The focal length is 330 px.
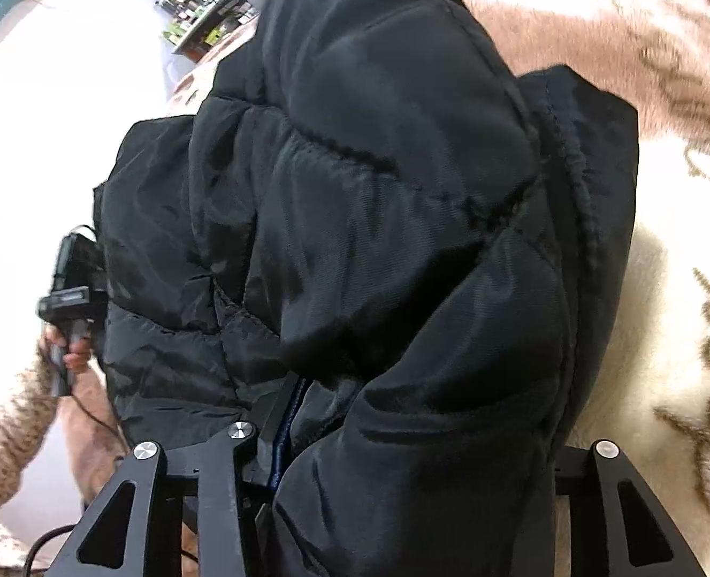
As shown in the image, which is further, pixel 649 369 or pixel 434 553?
pixel 649 369

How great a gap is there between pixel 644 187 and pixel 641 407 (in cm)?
9.4

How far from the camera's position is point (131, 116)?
1.334 m

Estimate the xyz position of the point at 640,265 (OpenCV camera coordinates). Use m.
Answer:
(0.114, -0.009, 0.095)

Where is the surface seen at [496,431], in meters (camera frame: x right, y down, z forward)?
(0.025, 0.026, 0.052)

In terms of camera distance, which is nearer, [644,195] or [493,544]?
[493,544]

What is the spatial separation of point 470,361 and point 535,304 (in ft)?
0.052

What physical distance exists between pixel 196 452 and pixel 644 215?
0.180 meters

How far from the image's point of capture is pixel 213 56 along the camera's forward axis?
83.2 cm

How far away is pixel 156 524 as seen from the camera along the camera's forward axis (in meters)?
0.043

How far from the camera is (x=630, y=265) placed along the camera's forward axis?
0.323 ft

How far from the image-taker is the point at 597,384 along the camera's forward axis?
9.5 centimetres

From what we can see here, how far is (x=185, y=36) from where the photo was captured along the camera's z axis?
134.1 cm

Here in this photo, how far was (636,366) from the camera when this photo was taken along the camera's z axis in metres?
0.086

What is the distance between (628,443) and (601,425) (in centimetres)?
1.4

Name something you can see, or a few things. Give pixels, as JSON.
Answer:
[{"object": "puffier quilted bulk", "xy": [376, 192]}]

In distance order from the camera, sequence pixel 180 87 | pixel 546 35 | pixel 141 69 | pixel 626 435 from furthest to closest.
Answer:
pixel 141 69, pixel 180 87, pixel 546 35, pixel 626 435

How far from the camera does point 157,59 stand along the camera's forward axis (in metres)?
1.326
